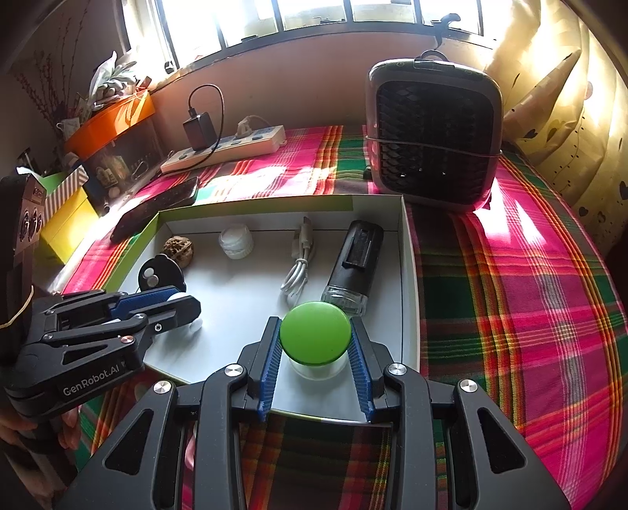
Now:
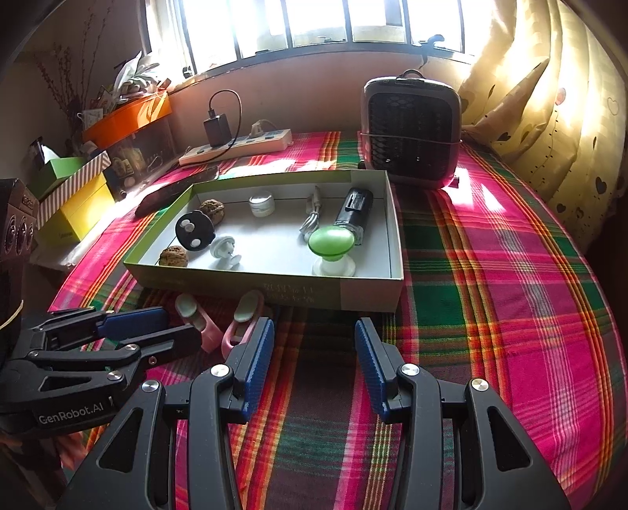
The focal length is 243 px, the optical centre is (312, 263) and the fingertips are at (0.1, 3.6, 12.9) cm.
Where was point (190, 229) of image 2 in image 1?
[153, 283]
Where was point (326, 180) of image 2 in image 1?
[319, 208]
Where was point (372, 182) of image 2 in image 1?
[382, 211]
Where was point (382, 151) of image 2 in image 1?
[395, 163]
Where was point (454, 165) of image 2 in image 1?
[490, 184]
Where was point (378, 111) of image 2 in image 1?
[390, 107]
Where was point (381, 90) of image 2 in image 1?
[393, 78]
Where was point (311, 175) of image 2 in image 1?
[299, 201]
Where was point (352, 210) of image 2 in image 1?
[352, 268]
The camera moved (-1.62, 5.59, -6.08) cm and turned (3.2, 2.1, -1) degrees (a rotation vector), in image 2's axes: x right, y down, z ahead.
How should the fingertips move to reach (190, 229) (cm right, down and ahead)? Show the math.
Same point in image 1: (153, 283)
Lens distortion: too large to triangulate
Depth ≈ 21.6 cm
Right of the camera ≈ -12.0 cm
Down from the camera ≈ -3.3 cm
Offset = (right, down, depth) - fingertips = (-12.0, -3.3, 21.6) - (0.1, 3.6, 12.9) = (-12.1, -6.9, 8.7) cm
Would the fingertips close on that exact spot? no
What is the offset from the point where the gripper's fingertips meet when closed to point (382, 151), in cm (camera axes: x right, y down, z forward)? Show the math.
Same point in image 1: (395, 163)
Lens distortion: too large to triangulate
Depth ≈ 24.7 cm
Right of the camera ≈ 8.0 cm
Down from the camera ≈ -12.7 cm
Offset = (right, down, depth) - fingertips = (8.0, -12.7, 24.7) - (0.1, 3.6, 12.9) = (7.9, -16.3, 11.8) cm
Would the fingertips close on that exact spot? no
